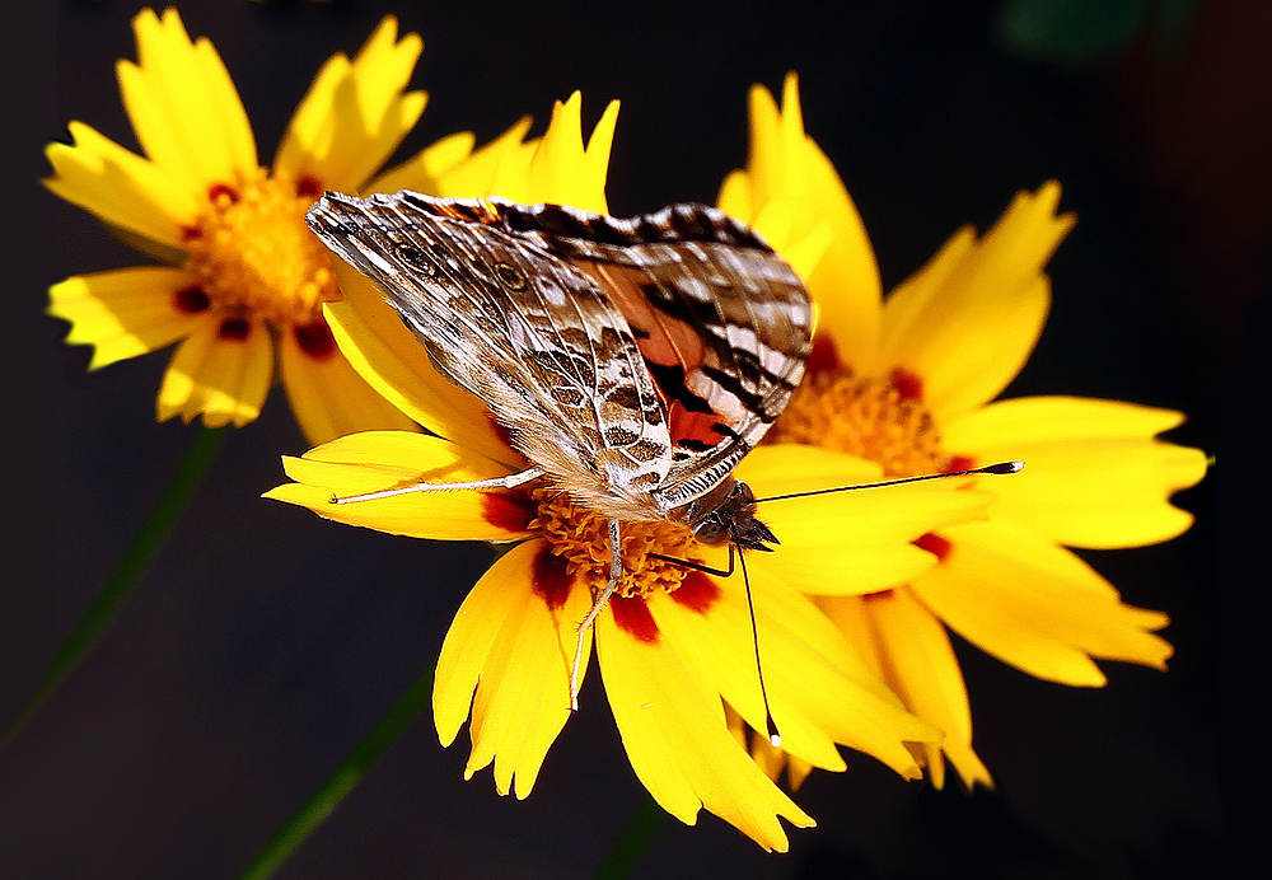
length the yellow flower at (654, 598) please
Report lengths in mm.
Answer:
Approximately 44 mm.
